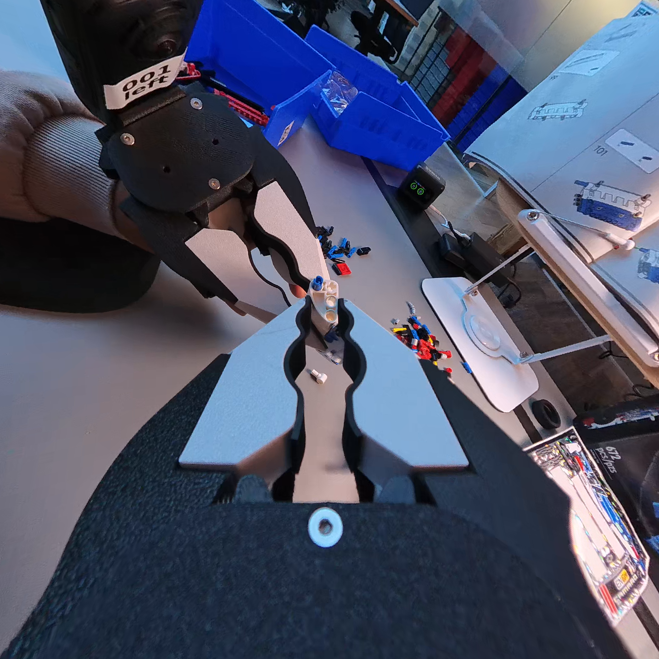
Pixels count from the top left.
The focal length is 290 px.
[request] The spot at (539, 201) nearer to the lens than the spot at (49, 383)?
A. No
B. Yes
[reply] A
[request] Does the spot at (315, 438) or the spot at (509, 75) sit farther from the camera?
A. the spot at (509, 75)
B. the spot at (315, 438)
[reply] A
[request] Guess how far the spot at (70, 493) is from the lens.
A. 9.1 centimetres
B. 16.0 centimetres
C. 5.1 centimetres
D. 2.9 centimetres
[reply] B
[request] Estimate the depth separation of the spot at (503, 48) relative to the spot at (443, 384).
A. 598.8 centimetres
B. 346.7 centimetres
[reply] B
